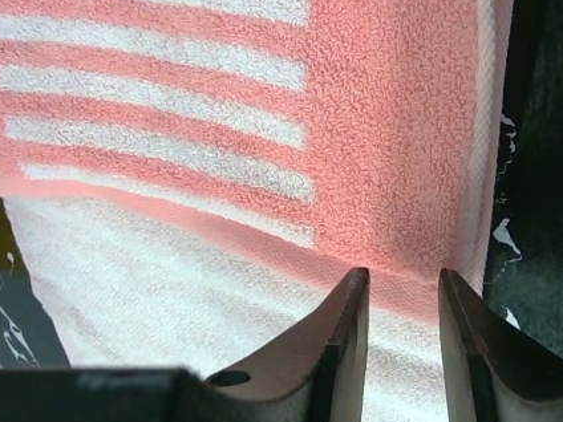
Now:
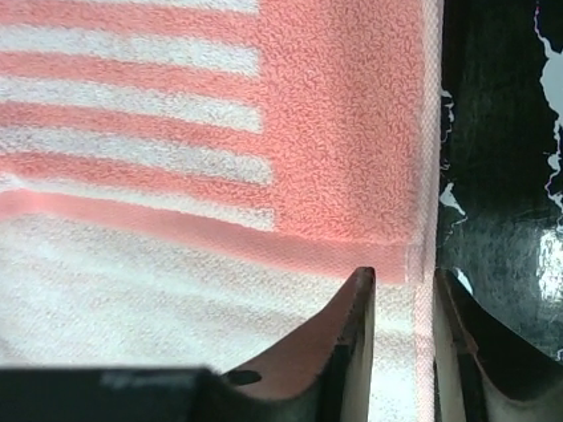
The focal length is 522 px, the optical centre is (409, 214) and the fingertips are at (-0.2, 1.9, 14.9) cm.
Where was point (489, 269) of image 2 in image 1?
[542, 315]
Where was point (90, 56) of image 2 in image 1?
[146, 56]
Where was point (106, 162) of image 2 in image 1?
[156, 162]
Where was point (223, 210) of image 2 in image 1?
[265, 222]
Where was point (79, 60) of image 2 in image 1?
[135, 59]
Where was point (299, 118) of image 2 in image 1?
[343, 140]
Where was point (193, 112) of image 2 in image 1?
[239, 120]
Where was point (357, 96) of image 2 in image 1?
[404, 125]
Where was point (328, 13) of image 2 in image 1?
[377, 34]
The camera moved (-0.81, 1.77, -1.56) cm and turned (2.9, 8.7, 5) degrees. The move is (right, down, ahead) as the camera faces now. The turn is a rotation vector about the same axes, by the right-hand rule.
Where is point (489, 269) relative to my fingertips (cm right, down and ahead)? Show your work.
In image 1: (542, 315)
Lens distortion: small
Corrected for the turn = (542, 315) rotated by (-2.9, -8.7, -5) degrees = (470, 331)
Shift in y = 331 − 269 = 62 px
Pixels from centre = 331 − 214 = 117 px
Depth = (focal length × move down − pixels from centre × move ahead) ÷ shift = (522 × 1.77 − 117 × (-1.56)) ÷ 62 = (923.94 − (-182.52)) ÷ 62 = 1106.46 ÷ 62 = 17.8 cm
Right of the camera = (x − centre x) × depth ÷ focal length = (489 − 409) × 17.8 ÷ 522 = 2.7 cm
Down from the camera = (y − centre y) × depth ÷ focal length = (269 − 214) × 17.8 ÷ 522 = 1.9 cm
Offset = (right, down, depth) − fingertips = (2.7, 1.9, 17.8) − (-0.2, 1.9, 14.9) = (2.9, 0.0, 2.9) cm
If I closed now, would that point be between the fingertips? no
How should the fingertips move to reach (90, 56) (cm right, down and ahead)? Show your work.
In image 1: (146, 56)
Lens distortion: small
Corrected for the turn = (146, 56) rotated by (-2.9, -8.7, -5) degrees = (29, 100)
Shift in x = 29 − 90 = -61 px
Pixels from centre = 29 − 409 = -380 px
Depth = (focal length × move right − pixels from centre × move ahead) ÷ shift = (522 × (-0.81) − (-380) × (-1.56)) ÷ (-61) = (-422.82 − 592.8) ÷ (-61) = -1015.62 ÷ (-61) = 16.6 cm
Right of the camera = (x − centre x) × depth ÷ focal length = (90 − 409) × 16.6 ÷ 522 = -10.1 cm
Down from the camera = (y − centre y) × depth ÷ focal length = (56 − 214) × 16.6 ÷ 522 = -5.0 cm
Offset = (right, down, depth) − fingertips = (-10.1, -5.0, 16.6) − (-0.2, 1.9, 14.9) = (-9.9, -6.9, 1.7) cm
If I closed now, would that point be between the fingertips? no
